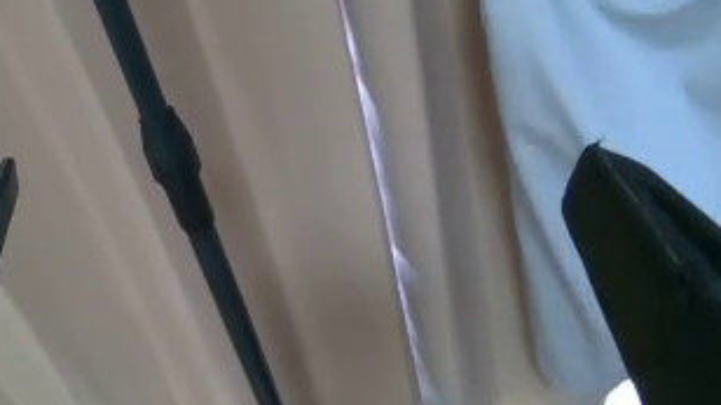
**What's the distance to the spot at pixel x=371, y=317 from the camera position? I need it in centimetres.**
around 93.7 centimetres

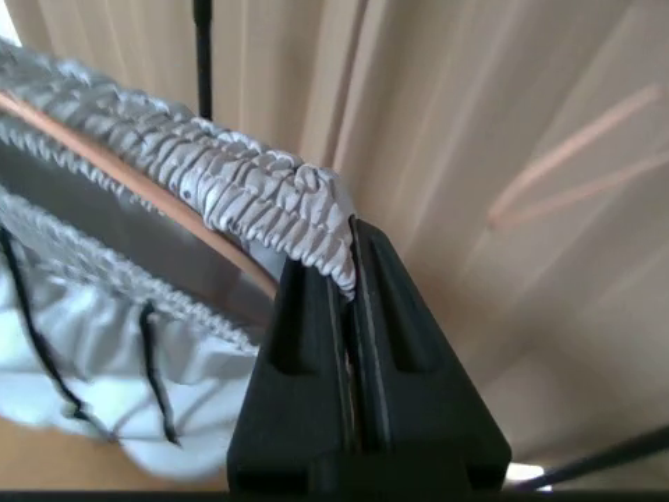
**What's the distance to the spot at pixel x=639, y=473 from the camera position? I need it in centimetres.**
around 81.7 centimetres

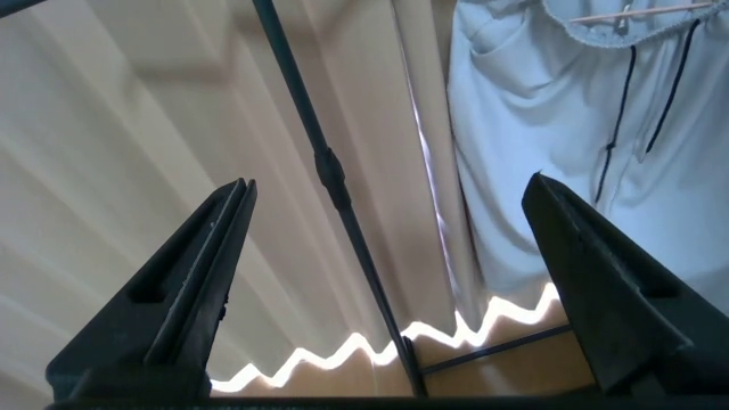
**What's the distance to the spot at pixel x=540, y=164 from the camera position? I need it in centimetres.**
around 77.1 centimetres

